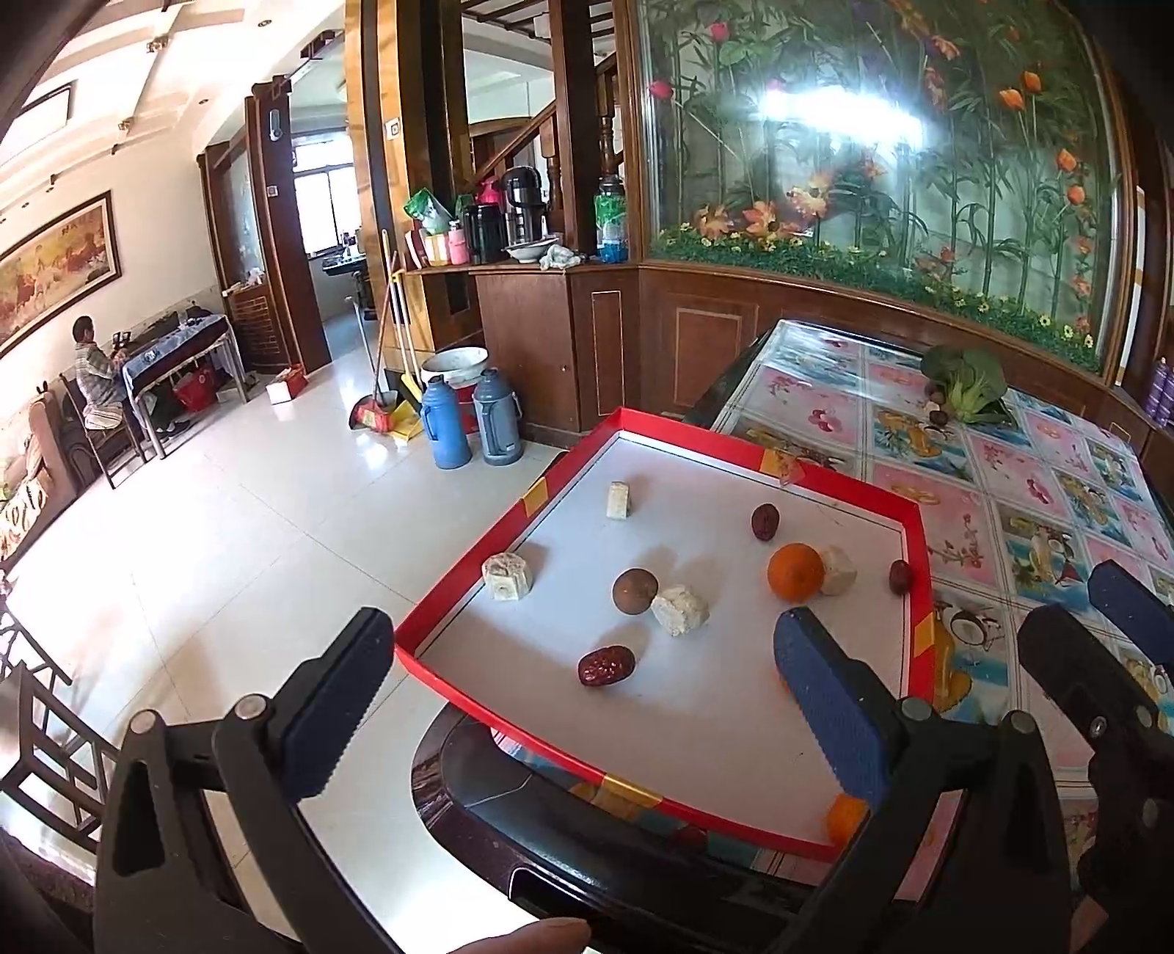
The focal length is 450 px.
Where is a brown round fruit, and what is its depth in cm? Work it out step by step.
Pixel: (633, 591)
Edges: (622, 611), (646, 569)
Span in pixels = √((646 - 622)² + (611 - 569)²) = 48 px
Real span ≈ 2.6 cm
Distance from the camera = focal length · real span / span in pixels = 450 · 2.6 / 48 = 24.4 cm
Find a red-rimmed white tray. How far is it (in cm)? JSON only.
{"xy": [703, 737], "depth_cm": 18.3}
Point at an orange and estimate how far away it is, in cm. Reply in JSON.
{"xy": [797, 568], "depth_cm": 22.9}
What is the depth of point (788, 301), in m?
1.201
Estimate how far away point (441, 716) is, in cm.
22.1
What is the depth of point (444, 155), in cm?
158.9
